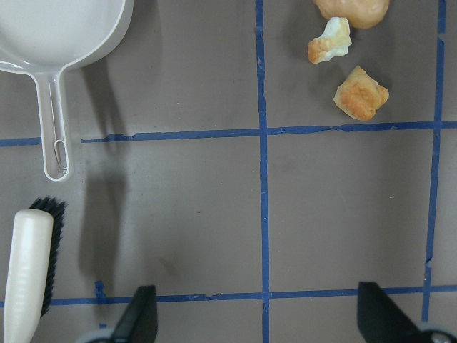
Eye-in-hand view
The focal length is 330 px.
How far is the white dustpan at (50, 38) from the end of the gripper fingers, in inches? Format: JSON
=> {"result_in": 15.8}
